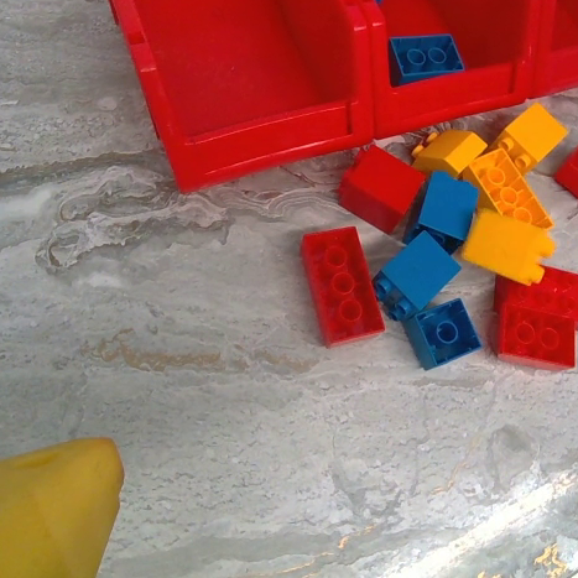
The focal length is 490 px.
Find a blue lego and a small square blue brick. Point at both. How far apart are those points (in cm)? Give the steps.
Blue lego: at (446, 209), depth ≈ 29.1 cm
Small square blue brick: at (441, 333), depth ≈ 28.5 cm
Offset across the image ≈ 7.4 cm
Depth offset = 29.1 − 28.5 = 0.6 cm
Straight-line distance = √(offset across the image² + depth offset²) = √(7.4² + 0.6²) = 7.4 cm
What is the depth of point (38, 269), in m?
0.262
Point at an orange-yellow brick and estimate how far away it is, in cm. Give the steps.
Location: (510, 246)
Opposite edges: (470, 231), (539, 259)
Apparent size = √((539 − 470)² + (259 − 231)²) = 74 px
Physical size ≈ 4.2 cm
Depth = focal length × physical size / apparent size = 490 × 4.2 / 74 = 27.8 cm
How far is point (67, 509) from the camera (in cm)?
7.8
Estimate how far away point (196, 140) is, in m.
0.254
